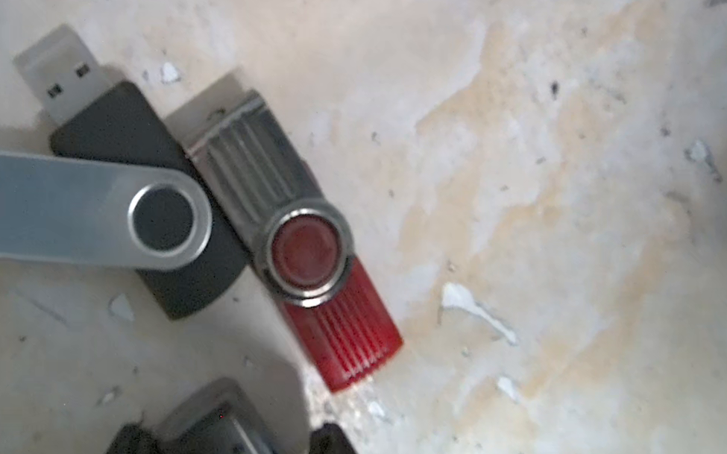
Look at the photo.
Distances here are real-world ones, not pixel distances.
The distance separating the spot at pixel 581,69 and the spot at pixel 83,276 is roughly 0.10 metres.
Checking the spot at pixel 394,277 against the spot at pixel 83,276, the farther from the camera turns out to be the spot at pixel 394,277.
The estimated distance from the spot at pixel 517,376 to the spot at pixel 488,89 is 0.05 metres.
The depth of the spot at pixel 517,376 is 0.11 metres.
